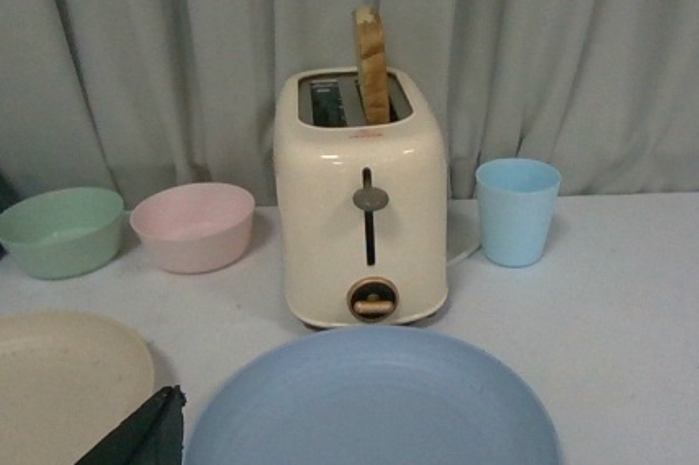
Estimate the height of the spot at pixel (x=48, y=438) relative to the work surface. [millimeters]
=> Around 0 millimeters.
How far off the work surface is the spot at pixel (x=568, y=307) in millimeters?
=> Around 0 millimeters.
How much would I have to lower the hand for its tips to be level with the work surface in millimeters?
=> Around 262 millimeters.
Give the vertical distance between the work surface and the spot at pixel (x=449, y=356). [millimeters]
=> Around 22 millimeters.
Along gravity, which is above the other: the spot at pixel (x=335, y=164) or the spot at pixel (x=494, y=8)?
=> The spot at pixel (x=494, y=8).
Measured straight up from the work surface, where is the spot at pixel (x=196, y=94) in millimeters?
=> Around 140 millimeters.
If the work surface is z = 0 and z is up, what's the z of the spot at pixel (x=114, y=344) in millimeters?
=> Around 18 millimeters.
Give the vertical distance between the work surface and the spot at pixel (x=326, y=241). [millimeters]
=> Around 94 millimeters.
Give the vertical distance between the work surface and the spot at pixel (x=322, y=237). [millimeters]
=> Around 98 millimeters.
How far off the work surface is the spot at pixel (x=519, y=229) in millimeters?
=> Around 45 millimeters.
